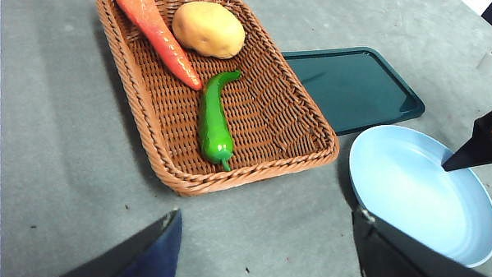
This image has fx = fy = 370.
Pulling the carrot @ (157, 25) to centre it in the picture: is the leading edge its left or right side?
right

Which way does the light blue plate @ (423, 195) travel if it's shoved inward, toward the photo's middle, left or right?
left

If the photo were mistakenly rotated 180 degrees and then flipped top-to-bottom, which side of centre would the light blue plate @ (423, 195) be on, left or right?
left

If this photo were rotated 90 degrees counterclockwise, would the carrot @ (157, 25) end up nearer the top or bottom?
bottom

